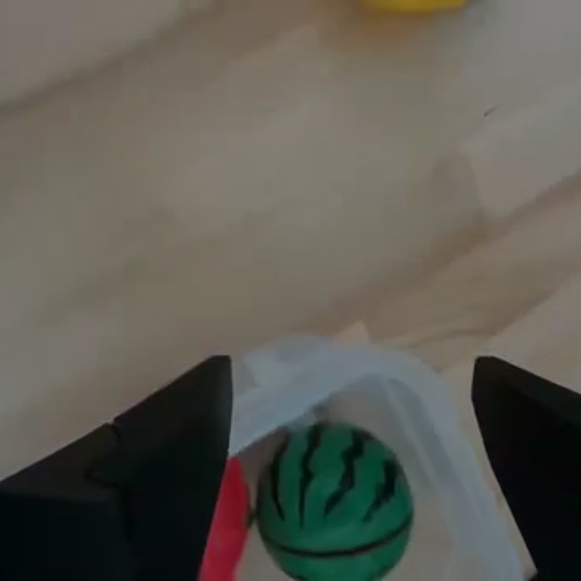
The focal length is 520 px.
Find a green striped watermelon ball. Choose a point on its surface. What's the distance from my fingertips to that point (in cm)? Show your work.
Where the fingertips would meet: at (355, 387), depth ≈ 11.0 cm
Green striped watermelon ball: at (333, 491), depth ≈ 17.9 cm
Ahead = object depth − fingertip depth = 17.9 − 11.0 = 6.9 cm
Right of the fingertips ≈ -0.1 cm
Down from the fingertips ≈ 4.8 cm
Distance = √(ahead² + right² + down²) = √(6.9² + (-0.1)² + 4.8²) = 8.4 cm
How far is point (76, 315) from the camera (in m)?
0.199
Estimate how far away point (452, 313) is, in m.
0.249
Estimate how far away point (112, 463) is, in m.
0.064
